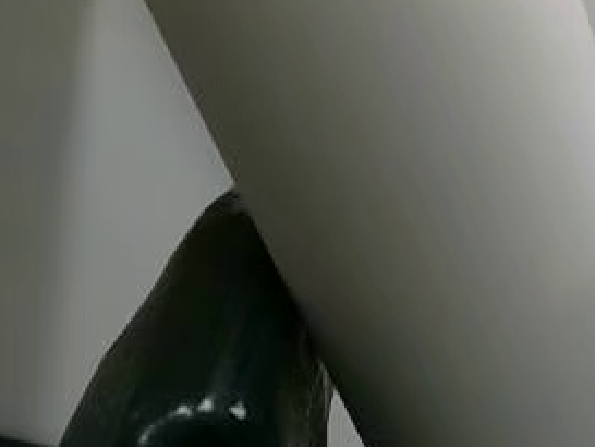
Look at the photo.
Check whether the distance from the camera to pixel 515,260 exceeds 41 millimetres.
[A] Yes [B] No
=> A
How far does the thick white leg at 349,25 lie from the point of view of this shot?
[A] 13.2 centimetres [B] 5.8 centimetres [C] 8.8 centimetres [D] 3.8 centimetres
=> B
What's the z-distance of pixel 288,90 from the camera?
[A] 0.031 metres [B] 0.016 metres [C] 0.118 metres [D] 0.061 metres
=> D
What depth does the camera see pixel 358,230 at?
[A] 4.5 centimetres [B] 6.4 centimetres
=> B
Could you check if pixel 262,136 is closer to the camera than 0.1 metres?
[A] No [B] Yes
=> B
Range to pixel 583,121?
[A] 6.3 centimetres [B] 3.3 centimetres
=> A
